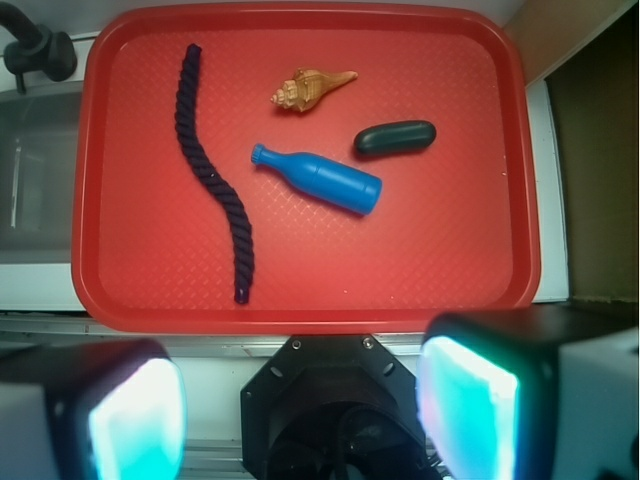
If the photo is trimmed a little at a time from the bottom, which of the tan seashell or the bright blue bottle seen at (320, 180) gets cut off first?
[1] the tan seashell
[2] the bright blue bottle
[2]
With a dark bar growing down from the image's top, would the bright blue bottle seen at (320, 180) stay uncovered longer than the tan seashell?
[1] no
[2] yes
[2]
